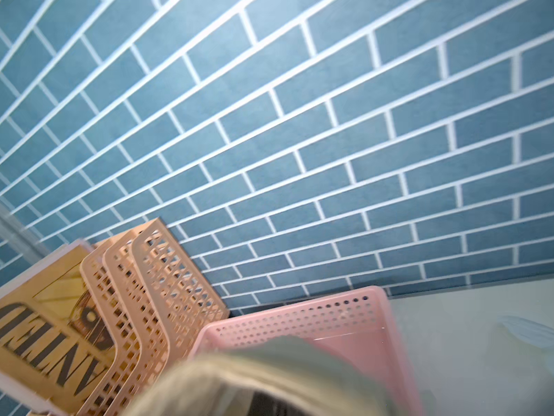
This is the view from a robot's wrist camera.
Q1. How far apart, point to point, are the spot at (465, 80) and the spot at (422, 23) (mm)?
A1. approx. 78mm

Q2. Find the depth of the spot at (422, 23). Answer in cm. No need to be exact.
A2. approx. 25cm

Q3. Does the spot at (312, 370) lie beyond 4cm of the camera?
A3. yes

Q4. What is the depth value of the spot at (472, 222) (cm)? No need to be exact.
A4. approx. 34cm

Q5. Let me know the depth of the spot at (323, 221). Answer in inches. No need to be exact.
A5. approx. 16in

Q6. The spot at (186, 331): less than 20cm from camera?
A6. no

